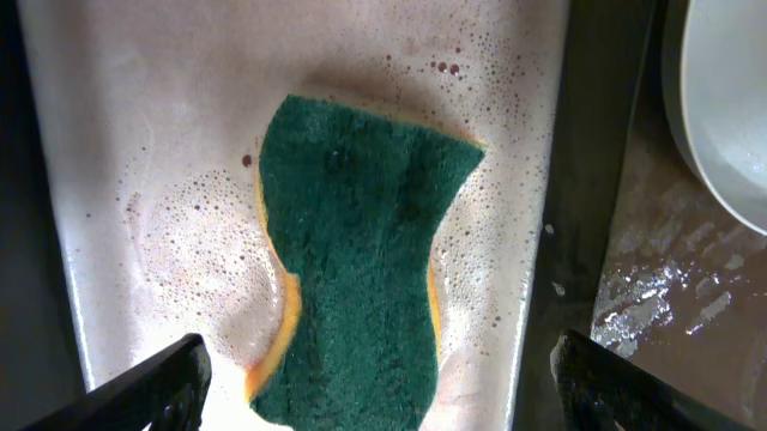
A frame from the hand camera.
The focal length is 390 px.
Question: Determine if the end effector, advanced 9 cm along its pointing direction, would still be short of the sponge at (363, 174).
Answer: no

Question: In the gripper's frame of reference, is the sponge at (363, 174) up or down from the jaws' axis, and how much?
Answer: 3.2 cm up

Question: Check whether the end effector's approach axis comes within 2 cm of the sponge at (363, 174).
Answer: no

